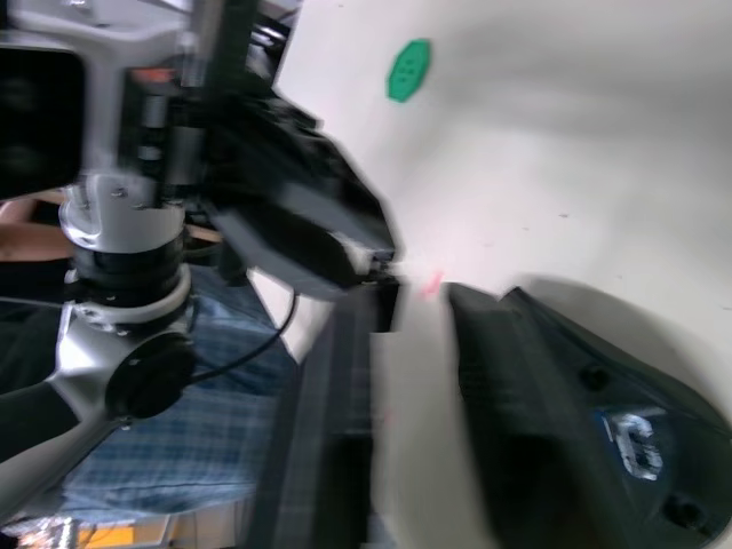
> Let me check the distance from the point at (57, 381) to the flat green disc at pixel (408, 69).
32.0 cm
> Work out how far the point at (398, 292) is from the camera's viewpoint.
11.5 cm
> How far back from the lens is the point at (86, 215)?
23.1 cm
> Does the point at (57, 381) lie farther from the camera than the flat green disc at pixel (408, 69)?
no
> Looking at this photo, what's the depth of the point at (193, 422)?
75.0 cm
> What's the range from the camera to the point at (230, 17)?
13.0 cm
